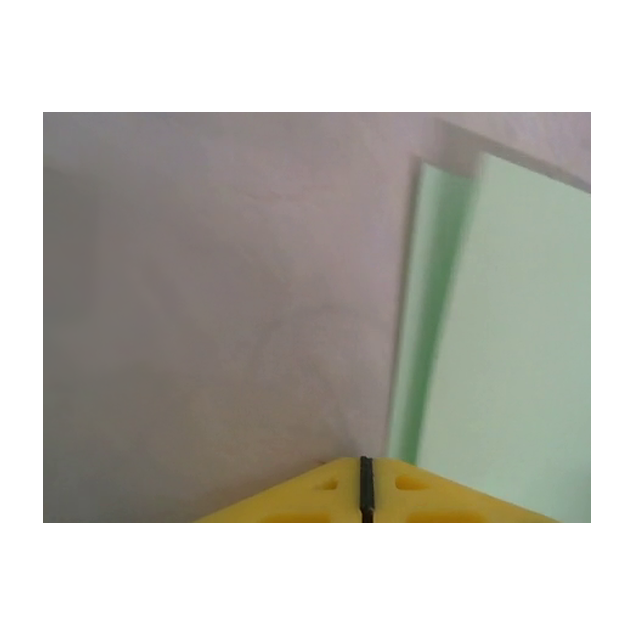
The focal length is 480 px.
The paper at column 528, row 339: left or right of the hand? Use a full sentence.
Relative to the gripper, the paper at column 528, row 339 is on the right.
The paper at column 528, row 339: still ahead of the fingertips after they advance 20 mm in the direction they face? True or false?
True.
